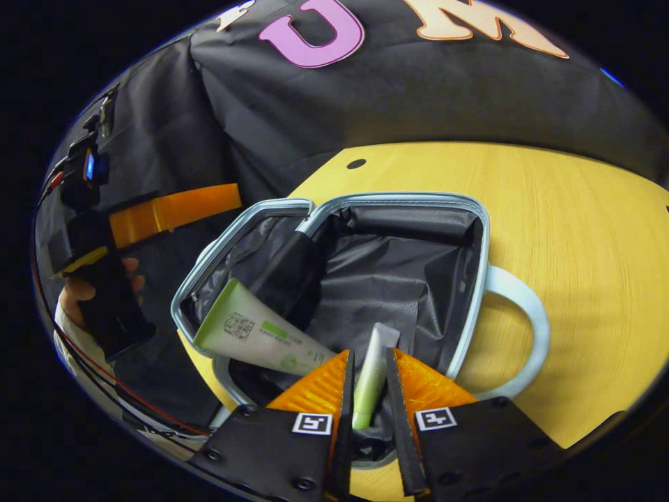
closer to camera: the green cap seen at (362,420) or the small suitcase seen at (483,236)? The green cap is closest.
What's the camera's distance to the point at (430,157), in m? It's about 0.443m away.
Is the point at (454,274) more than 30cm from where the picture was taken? no
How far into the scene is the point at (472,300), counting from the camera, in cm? Its depth is about 14.4cm.
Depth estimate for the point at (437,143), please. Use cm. Close to 46.6cm.
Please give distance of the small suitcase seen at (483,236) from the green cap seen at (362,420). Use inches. roughly 8.8in
